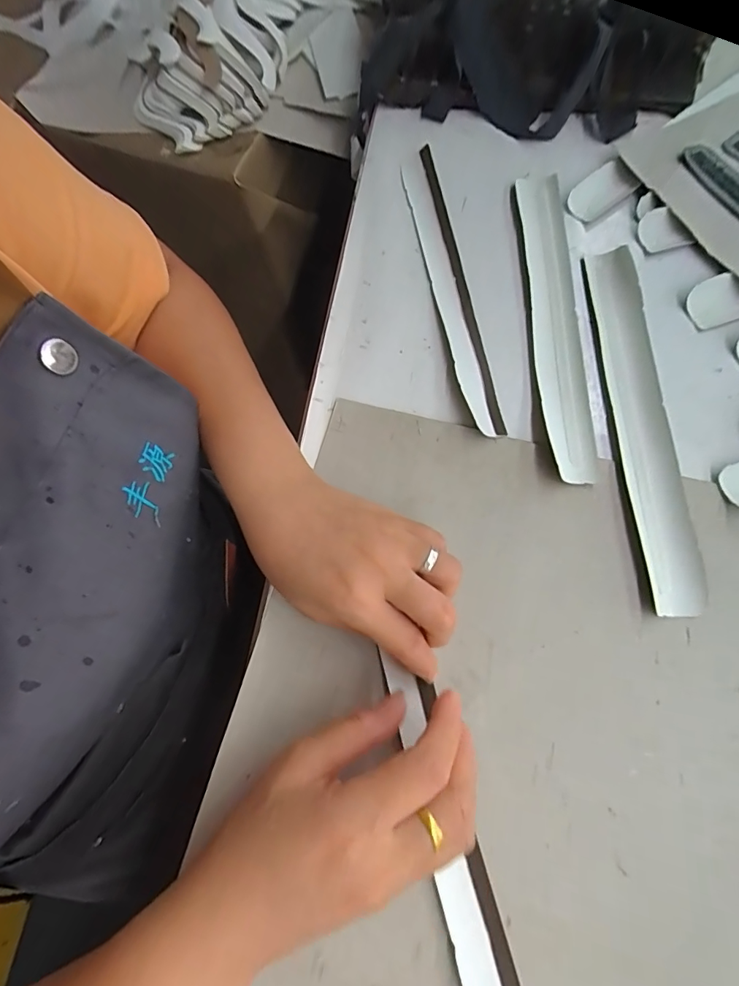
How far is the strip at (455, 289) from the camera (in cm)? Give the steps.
Opposite edges: (414, 155), (488, 437)
Real size ≈ 21.6 cm
Apparent size = sqrt((488 - 414)^2 + (437 - 155)^2) = 292 px
Focal length ≈ 440 px
Depth = focal length * real size / apparent size = 440 * 21.6 / 292 = 32.5 cm
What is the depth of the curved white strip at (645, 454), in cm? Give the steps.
Opposite edges: (603, 255), (685, 618)
Real size ≈ 23.9 cm
Apparent size = sqrt((685 - 603)^2 + (618 - 255)^2) = 372 px
Depth = focal length * real size / apparent size = 440 * 23.9 / 372 = 28.3 cm
